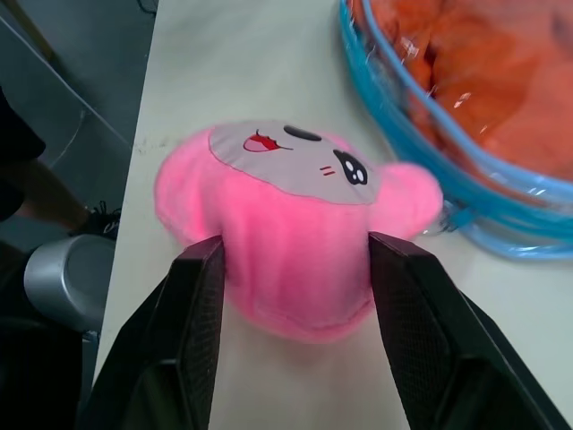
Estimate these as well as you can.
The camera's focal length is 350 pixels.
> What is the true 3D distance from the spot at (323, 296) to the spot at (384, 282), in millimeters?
18 millimeters.
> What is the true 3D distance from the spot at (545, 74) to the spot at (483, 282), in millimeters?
98 millimeters.
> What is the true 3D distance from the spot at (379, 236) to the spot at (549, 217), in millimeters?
76 millimeters.
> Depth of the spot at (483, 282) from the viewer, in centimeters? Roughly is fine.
14 centimeters.
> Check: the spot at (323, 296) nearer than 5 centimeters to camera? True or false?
False.
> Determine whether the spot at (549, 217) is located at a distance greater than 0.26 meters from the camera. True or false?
False.
